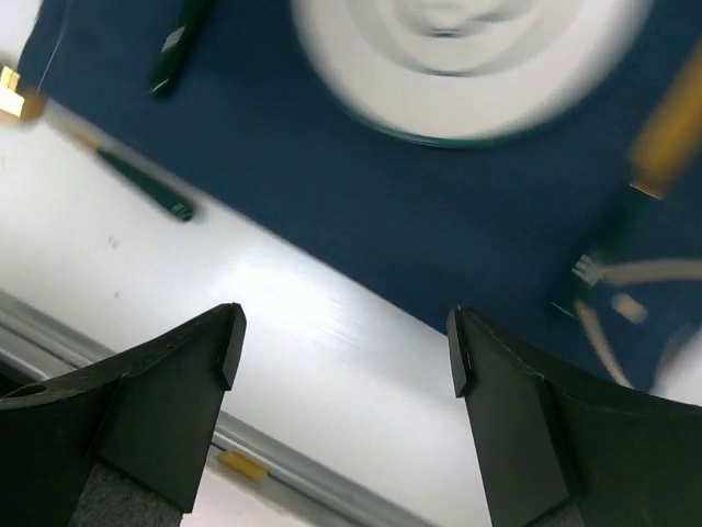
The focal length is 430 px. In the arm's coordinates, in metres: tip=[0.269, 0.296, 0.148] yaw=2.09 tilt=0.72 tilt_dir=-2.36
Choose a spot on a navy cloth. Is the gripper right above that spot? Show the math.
Navy cloth: at (440, 230)
Going straight down, the gripper lands at: (398, 256)
Error right in the picture ≈ 0.025 m
Error up in the picture ≈ 0.017 m
Picture right, in the arm's axes = (cos(yaw), sin(yaw)) = (cos(2.09), sin(2.09)) = (-0.496, 0.868)
Picture up, in the arm's axes = (-sin(yaw), cos(yaw)) = (-0.868, -0.496)
Move = error right × picture right + error up × picture up = 0.025 × (-0.496, 0.868) + 0.017 × (-0.868, -0.496) = (-0.027, 0.013) m
Goal = tip + move = (0.269, 0.296) + (-0.027, 0.013) = (0.242, 0.309) m
Length of the move = √((-0.027)² + 0.013²) = 0.030 m
Lined up (within 0.02 m)? 0.030 ≥ 0.02, so no
